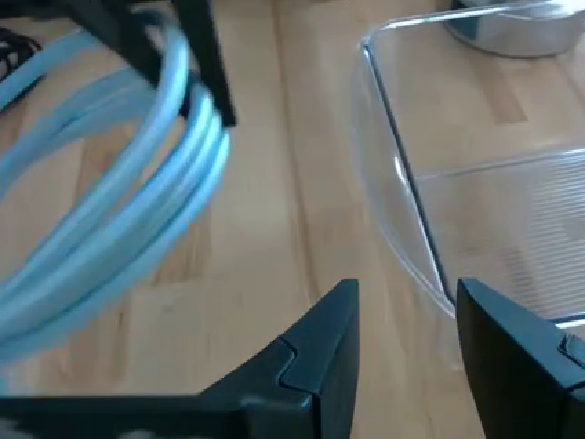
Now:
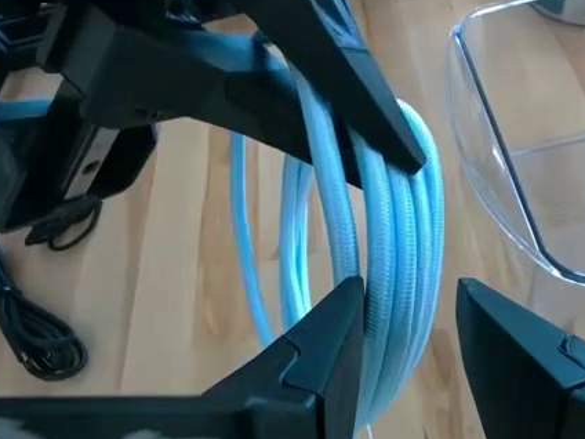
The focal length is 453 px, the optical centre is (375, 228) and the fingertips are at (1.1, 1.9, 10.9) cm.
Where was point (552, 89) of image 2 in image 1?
[463, 114]
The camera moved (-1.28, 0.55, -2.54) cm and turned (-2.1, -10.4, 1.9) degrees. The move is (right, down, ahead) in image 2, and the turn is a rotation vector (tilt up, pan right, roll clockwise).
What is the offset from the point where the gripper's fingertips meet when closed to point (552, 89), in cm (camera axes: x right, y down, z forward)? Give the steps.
In image 1: (463, 114)
Lens distortion: small
Without the rotation = (463, 114) rotated by (2.1, 10.4, -1.9) degrees = (549, 85)
Shift in y = 85 - 89 = -4 px, too small to triangulate
Estimated depth ≈ 32.2 cm
Right of the camera ≈ 12.7 cm
Down from the camera ≈ -10.0 cm
From the fingertips = (right, down, depth) - fingertips = (12.7, -10.0, 32.2) - (1.1, 1.9, 10.9) = (11.6, -11.9, 21.3) cm
Is that point where the fingertips would close? no
